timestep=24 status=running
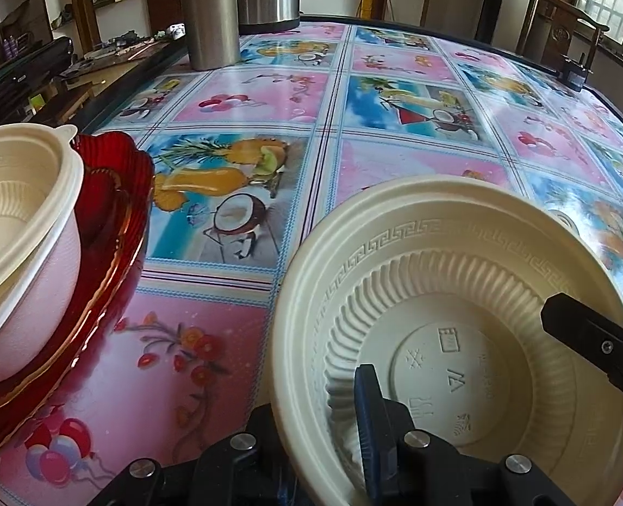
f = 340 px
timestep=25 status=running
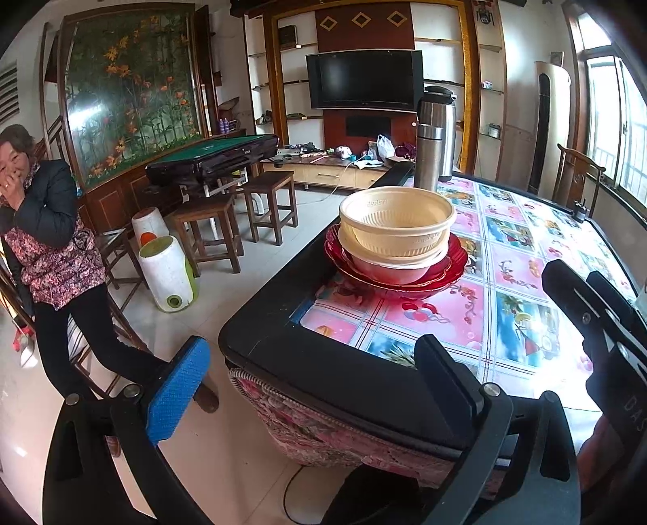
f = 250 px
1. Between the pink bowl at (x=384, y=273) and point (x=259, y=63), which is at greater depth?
Looks like point (x=259, y=63).
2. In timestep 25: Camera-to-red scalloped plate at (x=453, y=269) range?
27.4 cm.
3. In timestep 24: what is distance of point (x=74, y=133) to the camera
Somewhere near 13.9 cm.
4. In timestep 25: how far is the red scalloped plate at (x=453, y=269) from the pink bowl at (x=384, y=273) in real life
That's roughly 9.4 cm.
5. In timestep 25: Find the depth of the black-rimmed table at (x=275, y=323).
The black-rimmed table at (x=275, y=323) sits about 26.8 cm away.
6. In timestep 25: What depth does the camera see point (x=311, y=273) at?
32.8 cm.
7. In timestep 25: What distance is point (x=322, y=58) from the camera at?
Approximately 201.0 cm.
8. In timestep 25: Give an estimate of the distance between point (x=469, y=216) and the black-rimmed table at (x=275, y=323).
It's about 44.8 cm.
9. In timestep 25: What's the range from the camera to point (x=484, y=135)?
Roughly 175.0 cm from the viewpoint.
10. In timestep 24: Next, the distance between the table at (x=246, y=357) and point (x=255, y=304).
That's roughly 2.6 cm.
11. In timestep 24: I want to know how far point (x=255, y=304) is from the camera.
It's about 14.6 cm away.
